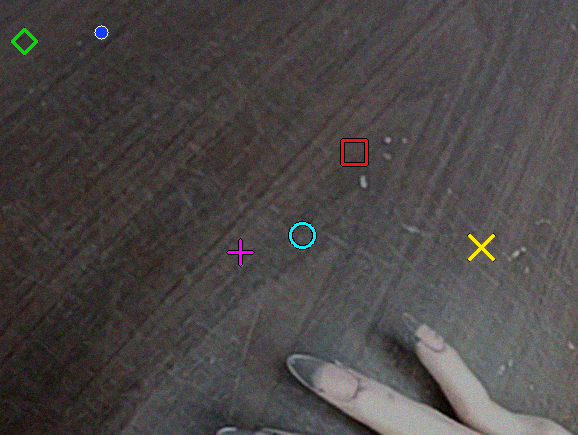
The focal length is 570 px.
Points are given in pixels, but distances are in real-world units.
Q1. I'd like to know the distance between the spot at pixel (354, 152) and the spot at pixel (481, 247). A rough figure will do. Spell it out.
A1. sixty-four millimetres

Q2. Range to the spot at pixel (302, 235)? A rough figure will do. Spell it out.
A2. one hundred eighty-seven millimetres

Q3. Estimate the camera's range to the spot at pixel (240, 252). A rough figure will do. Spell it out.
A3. one hundred seventy-seven millimetres

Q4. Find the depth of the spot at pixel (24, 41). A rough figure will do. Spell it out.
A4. one hundred sixty-six millimetres

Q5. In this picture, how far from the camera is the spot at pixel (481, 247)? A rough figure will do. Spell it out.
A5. two hundred sixteen millimetres

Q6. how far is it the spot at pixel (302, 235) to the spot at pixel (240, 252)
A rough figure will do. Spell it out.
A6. twenty-three millimetres

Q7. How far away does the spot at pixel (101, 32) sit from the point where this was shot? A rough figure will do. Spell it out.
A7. one hundred seventy-seven millimetres

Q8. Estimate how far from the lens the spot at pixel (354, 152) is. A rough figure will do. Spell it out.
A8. two hundred four millimetres

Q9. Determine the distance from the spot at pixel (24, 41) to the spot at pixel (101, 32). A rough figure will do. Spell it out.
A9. twenty-seven millimetres

